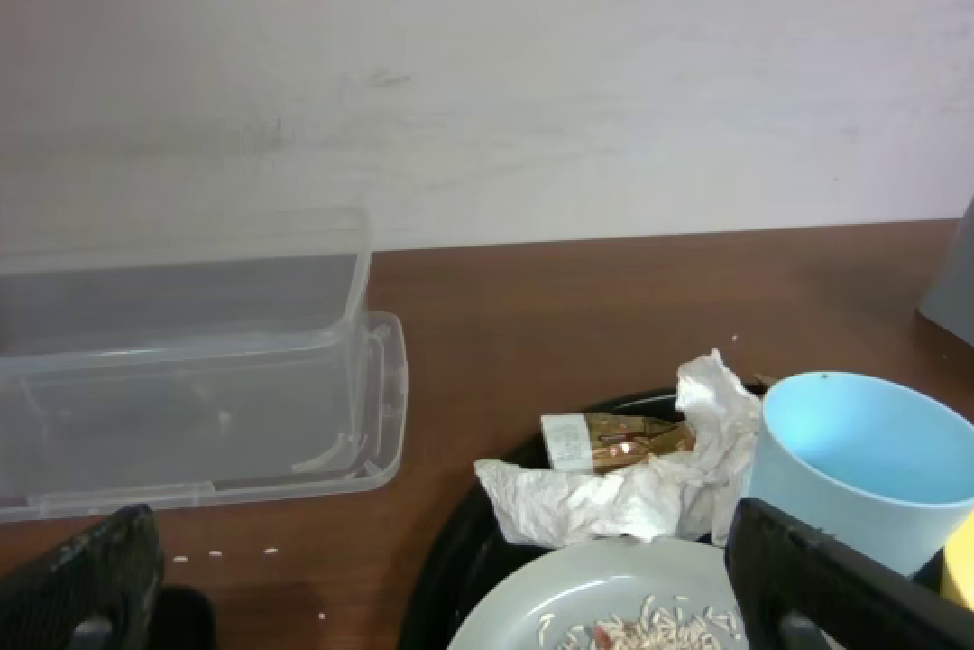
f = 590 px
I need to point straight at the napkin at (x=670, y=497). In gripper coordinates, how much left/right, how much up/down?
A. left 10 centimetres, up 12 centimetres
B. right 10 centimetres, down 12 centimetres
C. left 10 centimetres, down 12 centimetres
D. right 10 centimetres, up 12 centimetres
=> B.
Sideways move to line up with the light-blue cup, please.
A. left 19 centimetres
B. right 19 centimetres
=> B.
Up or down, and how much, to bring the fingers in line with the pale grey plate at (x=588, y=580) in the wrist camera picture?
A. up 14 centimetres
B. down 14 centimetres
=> B.
